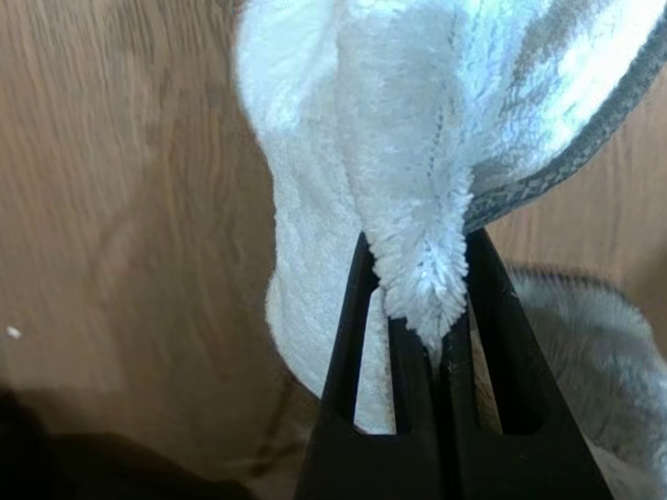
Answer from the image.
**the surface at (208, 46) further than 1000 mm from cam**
no

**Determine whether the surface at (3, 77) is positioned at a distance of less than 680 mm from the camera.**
yes

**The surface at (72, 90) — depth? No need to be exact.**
~440 mm

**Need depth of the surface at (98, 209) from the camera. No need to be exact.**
~473 mm

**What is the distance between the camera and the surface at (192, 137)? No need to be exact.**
~451 mm

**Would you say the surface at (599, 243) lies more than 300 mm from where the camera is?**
yes

